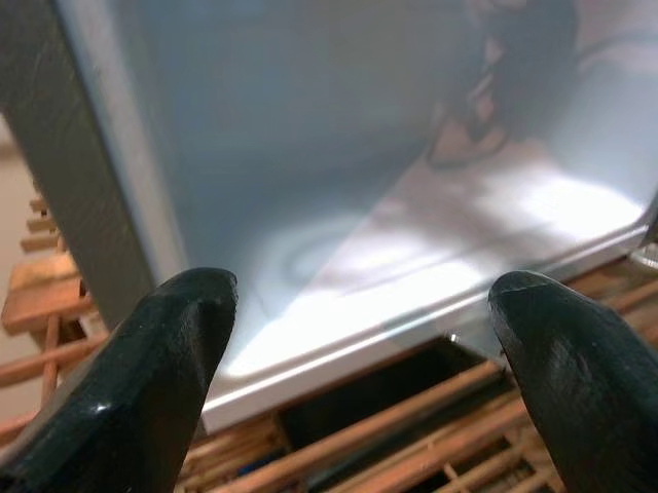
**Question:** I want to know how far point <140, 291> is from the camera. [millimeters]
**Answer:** 150 mm

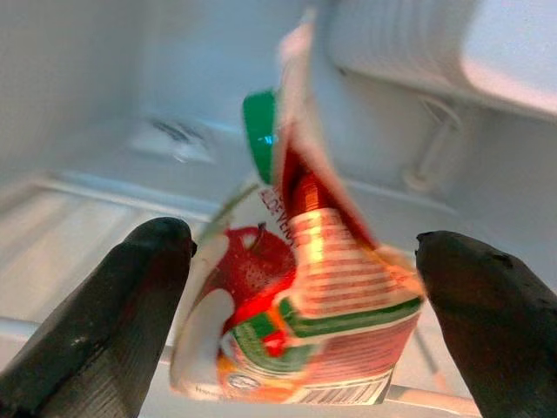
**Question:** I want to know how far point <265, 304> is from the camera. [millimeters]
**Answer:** 83 mm

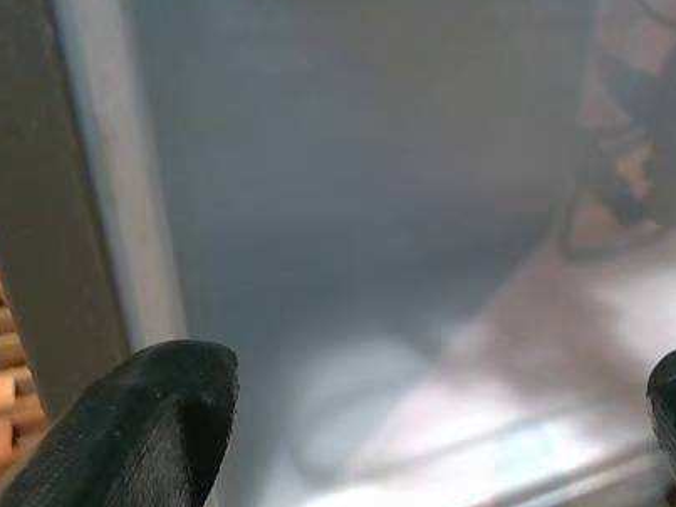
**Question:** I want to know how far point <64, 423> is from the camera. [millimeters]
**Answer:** 72 mm

